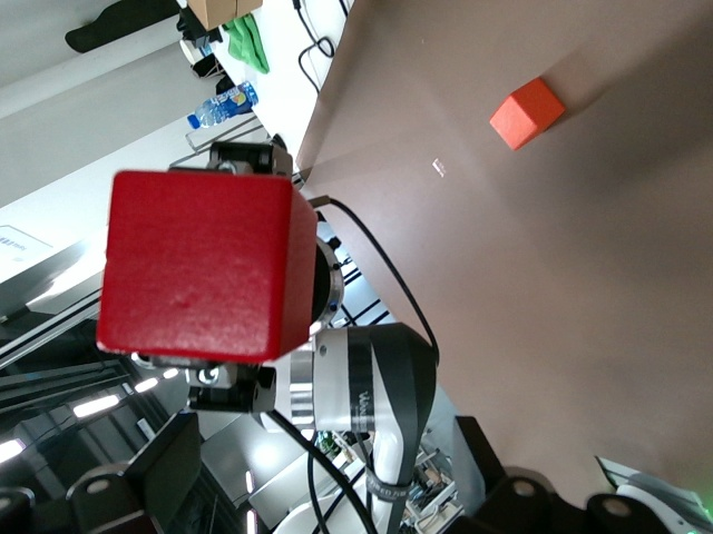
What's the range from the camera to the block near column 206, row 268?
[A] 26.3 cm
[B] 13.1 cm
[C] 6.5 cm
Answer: [B]
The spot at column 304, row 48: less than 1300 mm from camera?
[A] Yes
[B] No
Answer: [A]
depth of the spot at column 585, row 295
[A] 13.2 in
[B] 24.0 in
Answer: [B]
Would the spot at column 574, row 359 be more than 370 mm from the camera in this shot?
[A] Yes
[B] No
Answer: [A]
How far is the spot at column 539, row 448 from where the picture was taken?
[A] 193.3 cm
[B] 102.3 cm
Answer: [B]
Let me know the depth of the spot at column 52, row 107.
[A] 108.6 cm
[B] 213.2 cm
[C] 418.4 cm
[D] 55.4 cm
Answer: [B]
